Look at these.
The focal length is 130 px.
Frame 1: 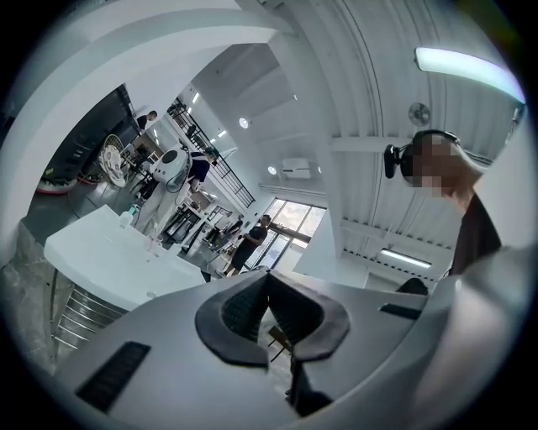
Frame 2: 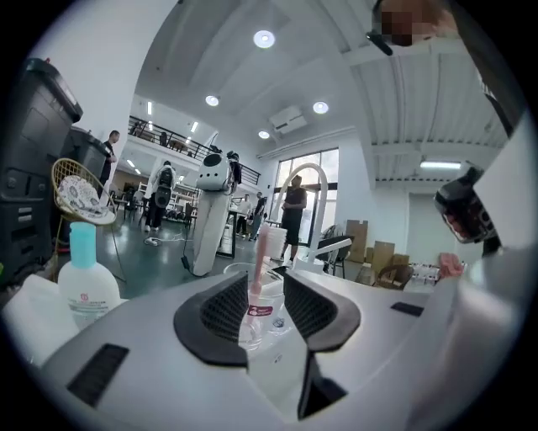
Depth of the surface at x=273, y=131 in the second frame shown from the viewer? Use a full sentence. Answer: The surface at x=273, y=131 in the second frame shown is at a depth of 5.80 meters.
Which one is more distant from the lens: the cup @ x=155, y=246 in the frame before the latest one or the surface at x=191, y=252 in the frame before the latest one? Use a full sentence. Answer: Comparing how far the cup @ x=155, y=246 in the frame before the latest one and the surface at x=191, y=252 in the frame before the latest one are from the camera, the farther is the surface at x=191, y=252 in the frame before the latest one.
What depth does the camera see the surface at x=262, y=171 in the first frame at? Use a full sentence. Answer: The surface at x=262, y=171 in the first frame has a depth from the camera of 7.83 meters.
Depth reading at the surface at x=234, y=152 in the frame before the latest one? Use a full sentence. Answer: By my estimate, the surface at x=234, y=152 in the frame before the latest one is 6.85 meters from the camera.
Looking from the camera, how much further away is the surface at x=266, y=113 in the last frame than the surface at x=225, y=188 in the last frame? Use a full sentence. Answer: Depth-wise, the surface at x=266, y=113 in the last frame exceeds the surface at x=225, y=188 in the last frame by 3.66 meters.
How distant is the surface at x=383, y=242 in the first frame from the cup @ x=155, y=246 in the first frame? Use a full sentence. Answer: Between the cup @ x=155, y=246 in the first frame and the surface at x=383, y=242 in the first frame, the distance is 3.85 meters.
